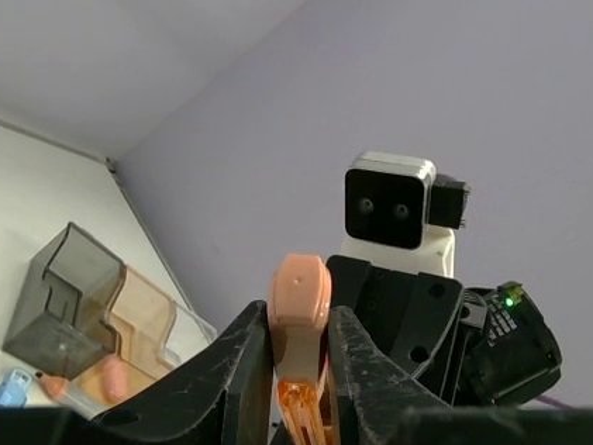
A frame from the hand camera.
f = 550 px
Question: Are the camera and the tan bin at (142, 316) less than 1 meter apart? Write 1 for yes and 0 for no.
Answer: 1

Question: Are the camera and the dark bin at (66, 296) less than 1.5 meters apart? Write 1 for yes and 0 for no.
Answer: 1

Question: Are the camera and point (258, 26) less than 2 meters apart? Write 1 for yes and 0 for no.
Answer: 1

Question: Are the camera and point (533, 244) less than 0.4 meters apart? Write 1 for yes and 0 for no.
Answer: 0

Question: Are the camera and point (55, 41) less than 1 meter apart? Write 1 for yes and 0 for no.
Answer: 1

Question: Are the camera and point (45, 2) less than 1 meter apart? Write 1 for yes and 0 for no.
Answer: 1

